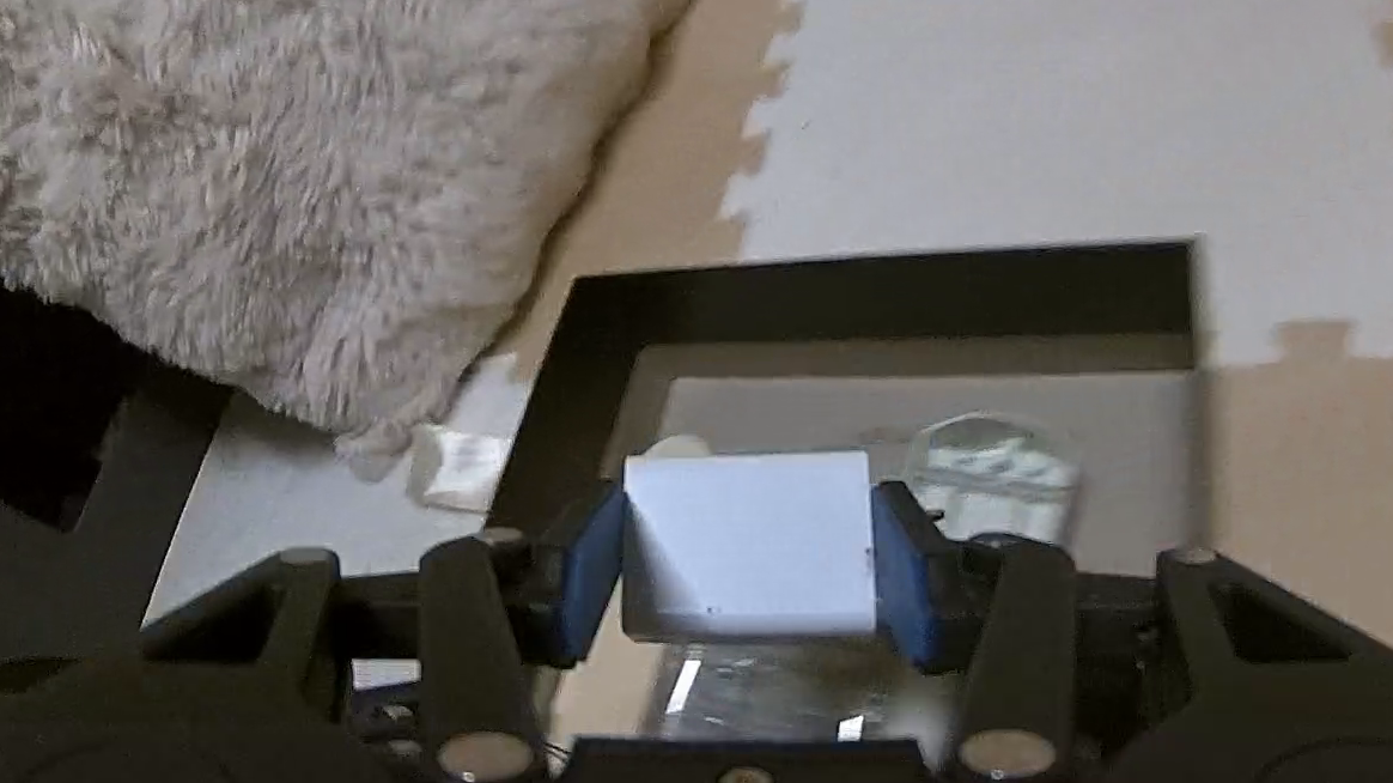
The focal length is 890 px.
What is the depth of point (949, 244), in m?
0.324
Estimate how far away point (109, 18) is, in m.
0.271
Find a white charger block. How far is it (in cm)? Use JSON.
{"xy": [737, 544], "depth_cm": 12.7}
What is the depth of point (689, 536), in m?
0.128
